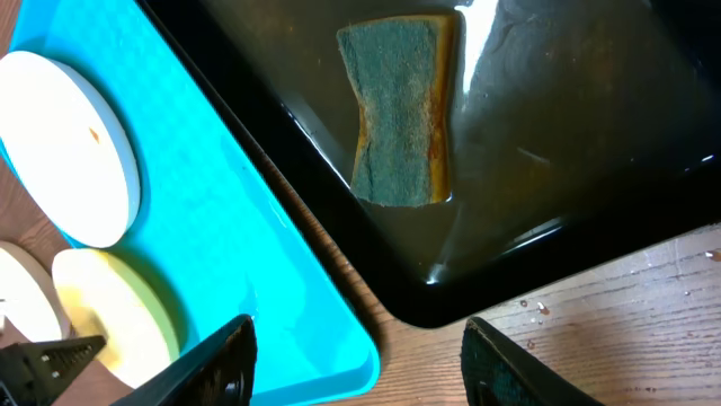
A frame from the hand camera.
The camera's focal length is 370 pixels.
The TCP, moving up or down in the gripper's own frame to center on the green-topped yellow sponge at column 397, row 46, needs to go 66 mm up.
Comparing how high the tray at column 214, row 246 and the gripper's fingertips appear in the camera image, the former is higher.
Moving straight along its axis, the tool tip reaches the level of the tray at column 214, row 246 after 206 mm.
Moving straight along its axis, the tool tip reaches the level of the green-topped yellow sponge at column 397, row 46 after 116 mm.
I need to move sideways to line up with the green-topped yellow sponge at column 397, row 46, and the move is 18 mm to the right.
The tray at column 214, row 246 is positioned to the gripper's left.
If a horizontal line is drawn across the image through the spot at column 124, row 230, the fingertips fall below it.
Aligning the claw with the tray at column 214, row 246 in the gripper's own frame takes 128 mm to the left and 100 mm down.
